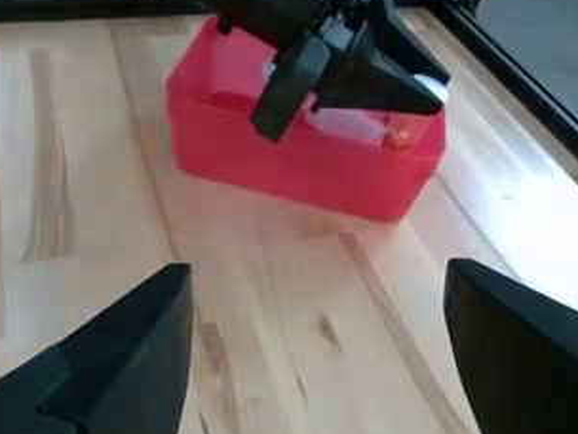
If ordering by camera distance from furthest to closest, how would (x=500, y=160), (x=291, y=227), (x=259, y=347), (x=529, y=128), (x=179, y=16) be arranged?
(x=179, y=16), (x=529, y=128), (x=500, y=160), (x=291, y=227), (x=259, y=347)

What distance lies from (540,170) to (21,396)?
0.50m

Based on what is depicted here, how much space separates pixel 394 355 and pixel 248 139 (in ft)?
0.53

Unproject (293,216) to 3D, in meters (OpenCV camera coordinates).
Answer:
(0.003, -0.001, 0.424)

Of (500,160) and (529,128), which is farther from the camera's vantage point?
(529,128)

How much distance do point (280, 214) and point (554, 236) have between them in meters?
0.20

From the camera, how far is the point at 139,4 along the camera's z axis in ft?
1.87

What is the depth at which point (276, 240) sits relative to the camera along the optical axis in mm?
406

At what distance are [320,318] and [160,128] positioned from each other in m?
0.20

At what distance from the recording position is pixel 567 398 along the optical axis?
0.251ft

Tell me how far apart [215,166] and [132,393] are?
1.168 ft

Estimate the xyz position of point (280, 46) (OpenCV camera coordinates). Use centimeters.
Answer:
(-0.5, -10.4, 37.4)

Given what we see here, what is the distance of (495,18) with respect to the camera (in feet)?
8.58

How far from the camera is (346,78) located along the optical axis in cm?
36.5

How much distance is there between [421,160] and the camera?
1.265 ft

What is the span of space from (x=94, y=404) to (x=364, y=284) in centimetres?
33.7

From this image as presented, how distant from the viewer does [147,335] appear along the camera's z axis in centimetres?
7.9

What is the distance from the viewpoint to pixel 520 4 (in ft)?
9.01

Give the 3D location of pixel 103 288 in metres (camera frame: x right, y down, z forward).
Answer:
(-0.107, 0.041, 0.358)

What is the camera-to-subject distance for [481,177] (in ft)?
1.59

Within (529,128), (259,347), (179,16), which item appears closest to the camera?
(259,347)

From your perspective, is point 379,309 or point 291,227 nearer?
point 379,309

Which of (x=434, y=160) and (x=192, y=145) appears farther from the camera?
(x=192, y=145)
